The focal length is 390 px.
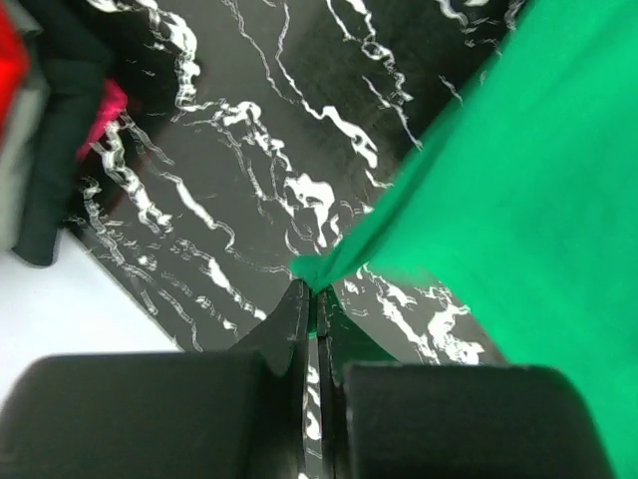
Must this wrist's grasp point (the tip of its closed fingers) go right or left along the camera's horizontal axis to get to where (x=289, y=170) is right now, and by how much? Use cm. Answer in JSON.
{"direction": "left", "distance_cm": 2.1}

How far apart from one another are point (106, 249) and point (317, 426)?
10.84 inches

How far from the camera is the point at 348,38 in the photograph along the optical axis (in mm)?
245

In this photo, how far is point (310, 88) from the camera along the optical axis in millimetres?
264

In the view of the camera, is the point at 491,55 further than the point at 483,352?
No

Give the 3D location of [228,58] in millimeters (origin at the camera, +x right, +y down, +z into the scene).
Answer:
(-65, -132, 275)

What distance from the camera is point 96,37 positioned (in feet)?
0.94

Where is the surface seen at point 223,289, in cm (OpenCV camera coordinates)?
(-8.9, 4.3, 35.7)

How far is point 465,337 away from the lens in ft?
0.97

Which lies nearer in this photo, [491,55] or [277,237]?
[491,55]

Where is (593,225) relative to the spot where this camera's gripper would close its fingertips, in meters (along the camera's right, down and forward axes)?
(0.140, -0.028, 0.045)

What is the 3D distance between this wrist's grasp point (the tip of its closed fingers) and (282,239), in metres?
0.17

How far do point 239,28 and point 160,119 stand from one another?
100 millimetres

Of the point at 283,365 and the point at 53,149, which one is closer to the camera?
the point at 283,365

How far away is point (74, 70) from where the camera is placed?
26.0 centimetres

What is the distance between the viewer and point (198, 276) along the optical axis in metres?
0.36

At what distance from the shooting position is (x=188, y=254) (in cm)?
35.5

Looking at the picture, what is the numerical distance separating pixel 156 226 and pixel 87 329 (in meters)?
0.16

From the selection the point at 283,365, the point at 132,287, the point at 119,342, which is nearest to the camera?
the point at 283,365

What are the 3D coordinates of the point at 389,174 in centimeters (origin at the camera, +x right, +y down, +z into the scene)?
(4.7, -4.8, 26.8)

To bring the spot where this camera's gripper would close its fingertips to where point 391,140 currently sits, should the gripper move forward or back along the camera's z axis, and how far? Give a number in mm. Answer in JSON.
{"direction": "forward", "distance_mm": 110}

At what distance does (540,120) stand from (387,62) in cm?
10.4

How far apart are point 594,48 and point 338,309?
169 millimetres

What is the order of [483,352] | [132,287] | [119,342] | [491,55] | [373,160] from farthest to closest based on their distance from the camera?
[119,342] → [132,287] → [483,352] → [373,160] → [491,55]

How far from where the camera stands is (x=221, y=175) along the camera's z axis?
0.31 meters

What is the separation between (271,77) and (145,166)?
5.64 inches

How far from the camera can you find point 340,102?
26.1 cm
